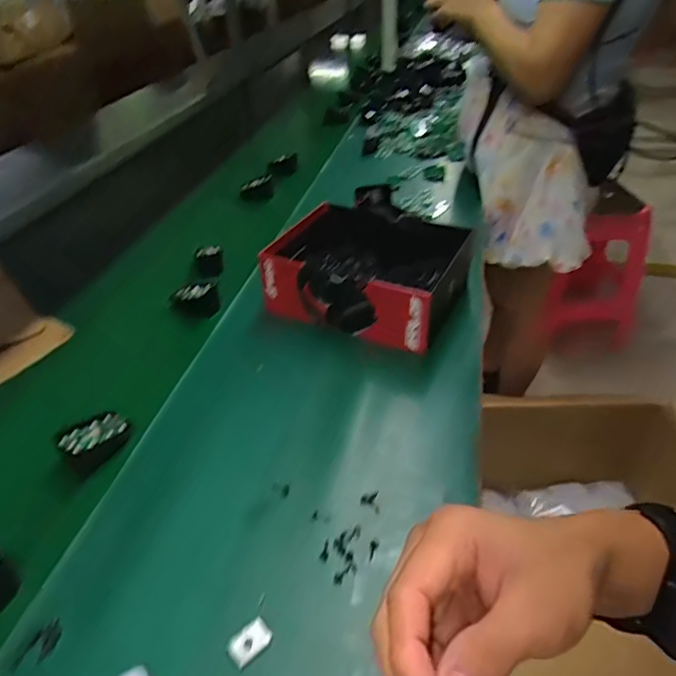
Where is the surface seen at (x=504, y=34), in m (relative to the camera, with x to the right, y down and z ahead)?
(0.302, -0.551, 0.958)

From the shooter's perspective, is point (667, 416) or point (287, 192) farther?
point (287, 192)

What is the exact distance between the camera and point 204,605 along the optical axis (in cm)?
41.6

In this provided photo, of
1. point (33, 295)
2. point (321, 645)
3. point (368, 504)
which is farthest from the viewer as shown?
point (33, 295)

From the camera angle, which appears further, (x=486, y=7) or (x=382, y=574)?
(x=486, y=7)

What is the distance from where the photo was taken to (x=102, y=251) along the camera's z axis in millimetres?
1892

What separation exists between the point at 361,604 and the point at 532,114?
87.4 centimetres

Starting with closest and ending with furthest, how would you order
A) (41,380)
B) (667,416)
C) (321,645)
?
(321,645) → (41,380) → (667,416)

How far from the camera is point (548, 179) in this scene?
3.123 feet

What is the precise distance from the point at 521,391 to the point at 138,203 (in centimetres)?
139.6

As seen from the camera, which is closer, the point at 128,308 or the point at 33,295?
the point at 128,308

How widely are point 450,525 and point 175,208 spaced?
1.777 m

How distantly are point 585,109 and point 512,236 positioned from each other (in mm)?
253

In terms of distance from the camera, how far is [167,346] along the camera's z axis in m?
0.682

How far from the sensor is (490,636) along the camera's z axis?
8.43 inches

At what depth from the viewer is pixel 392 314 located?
62.9cm

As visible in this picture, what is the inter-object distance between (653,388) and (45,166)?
2.123m

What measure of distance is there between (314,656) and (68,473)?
16.84 inches

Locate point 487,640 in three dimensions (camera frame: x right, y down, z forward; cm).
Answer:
(6.0, 12.2, 21.3)

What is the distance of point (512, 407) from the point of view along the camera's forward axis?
3.327 ft

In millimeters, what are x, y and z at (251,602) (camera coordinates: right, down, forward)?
(-68, 208, 414)

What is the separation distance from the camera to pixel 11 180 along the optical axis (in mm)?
1845

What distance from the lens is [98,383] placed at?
2.227 feet
